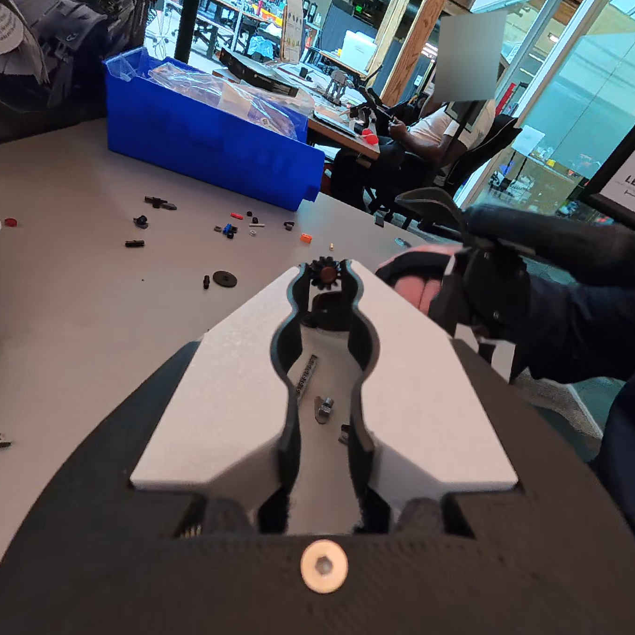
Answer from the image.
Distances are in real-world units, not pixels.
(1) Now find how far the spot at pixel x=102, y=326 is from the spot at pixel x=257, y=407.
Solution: About 249 millimetres.
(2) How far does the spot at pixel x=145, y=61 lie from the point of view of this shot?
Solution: About 569 millimetres.
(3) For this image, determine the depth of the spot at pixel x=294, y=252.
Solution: About 480 millimetres.
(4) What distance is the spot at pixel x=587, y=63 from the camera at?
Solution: About 3521 millimetres.
